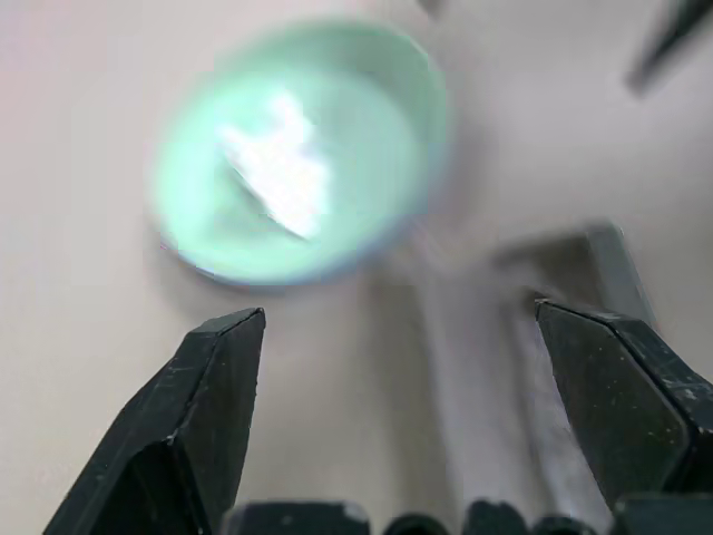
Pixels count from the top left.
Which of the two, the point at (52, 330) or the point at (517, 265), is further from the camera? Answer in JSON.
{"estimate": "point at (52, 330)"}

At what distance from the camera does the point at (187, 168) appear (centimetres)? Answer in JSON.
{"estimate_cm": 26.3}

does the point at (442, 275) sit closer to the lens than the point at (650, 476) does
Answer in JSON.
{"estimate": false}

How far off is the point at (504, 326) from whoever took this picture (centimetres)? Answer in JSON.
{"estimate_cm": 20.3}

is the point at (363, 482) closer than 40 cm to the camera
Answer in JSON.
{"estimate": true}

